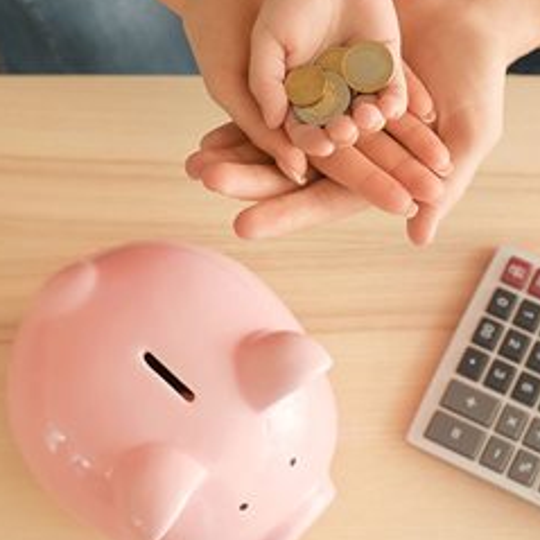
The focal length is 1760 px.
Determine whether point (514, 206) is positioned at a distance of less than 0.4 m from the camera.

no

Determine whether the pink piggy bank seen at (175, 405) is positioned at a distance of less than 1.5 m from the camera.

yes

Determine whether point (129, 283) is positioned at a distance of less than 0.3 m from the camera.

no

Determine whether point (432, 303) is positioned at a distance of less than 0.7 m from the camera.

no

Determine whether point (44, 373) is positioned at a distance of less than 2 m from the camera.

yes

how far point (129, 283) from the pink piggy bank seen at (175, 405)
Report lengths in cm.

6.8

